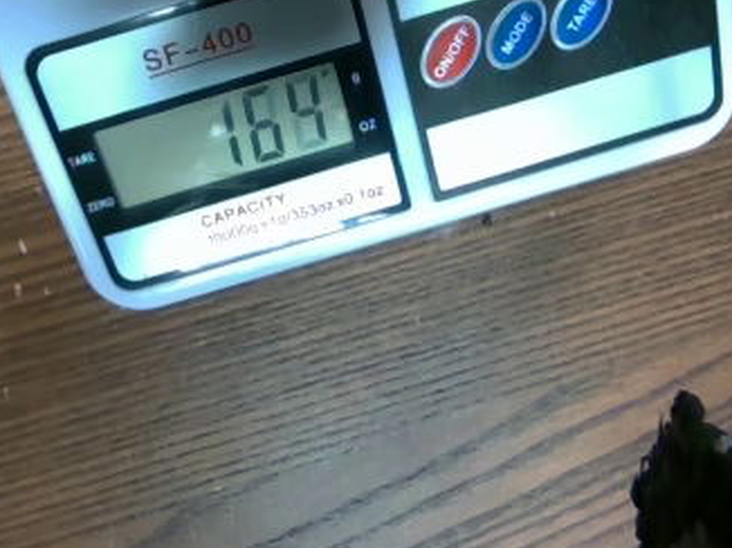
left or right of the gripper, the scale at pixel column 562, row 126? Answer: right
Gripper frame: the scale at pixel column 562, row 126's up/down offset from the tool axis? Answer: 1.5 cm up
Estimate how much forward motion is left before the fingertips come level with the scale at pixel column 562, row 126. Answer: 8.1 cm
